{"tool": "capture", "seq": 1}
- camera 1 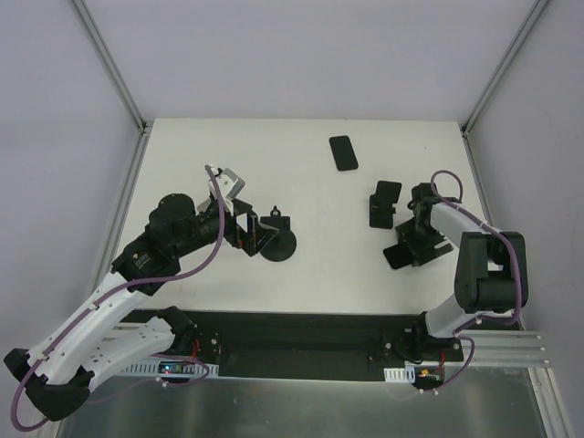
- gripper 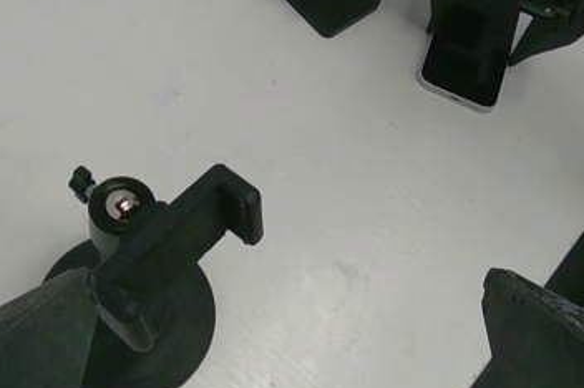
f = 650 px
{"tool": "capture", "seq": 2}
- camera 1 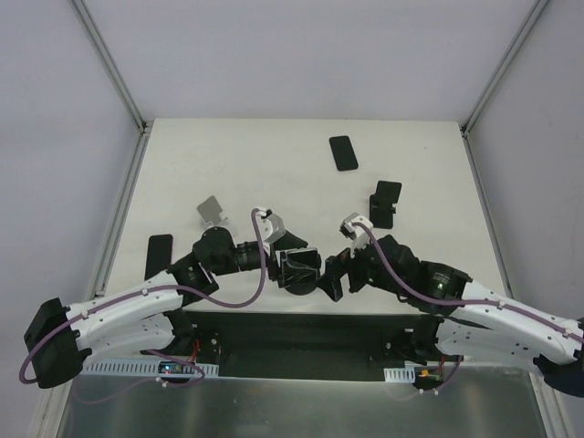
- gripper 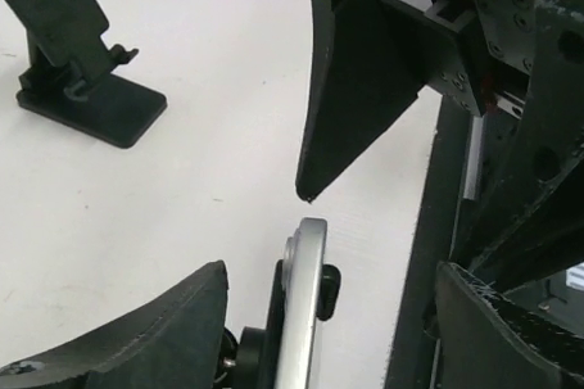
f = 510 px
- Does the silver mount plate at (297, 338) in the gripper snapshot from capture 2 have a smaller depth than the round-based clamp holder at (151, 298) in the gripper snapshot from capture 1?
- yep
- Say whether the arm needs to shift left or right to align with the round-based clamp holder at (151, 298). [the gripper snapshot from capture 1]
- left
